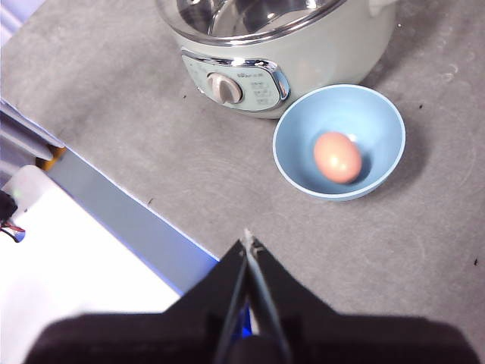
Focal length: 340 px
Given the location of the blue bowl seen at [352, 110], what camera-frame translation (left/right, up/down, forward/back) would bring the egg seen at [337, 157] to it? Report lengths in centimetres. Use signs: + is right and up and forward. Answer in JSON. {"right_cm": 2.1, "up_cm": 5.0, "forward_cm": 2.1}
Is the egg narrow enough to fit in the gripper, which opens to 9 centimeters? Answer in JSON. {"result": true}
